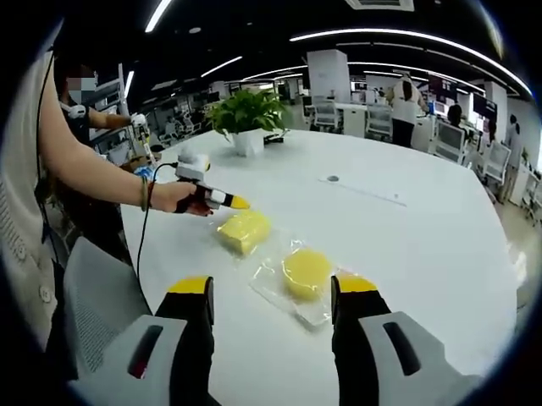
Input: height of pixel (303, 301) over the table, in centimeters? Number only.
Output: 0
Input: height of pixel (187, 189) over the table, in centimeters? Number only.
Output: 13
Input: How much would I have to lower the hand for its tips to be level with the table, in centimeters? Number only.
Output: 16
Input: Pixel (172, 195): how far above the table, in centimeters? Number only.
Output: 13
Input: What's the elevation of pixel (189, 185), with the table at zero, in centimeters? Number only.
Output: 13
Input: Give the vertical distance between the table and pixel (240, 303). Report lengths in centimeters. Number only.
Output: 0
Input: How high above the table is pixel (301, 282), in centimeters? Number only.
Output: 4
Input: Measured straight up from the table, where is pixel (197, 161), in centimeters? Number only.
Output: 17
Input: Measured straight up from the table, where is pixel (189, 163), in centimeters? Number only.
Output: 17
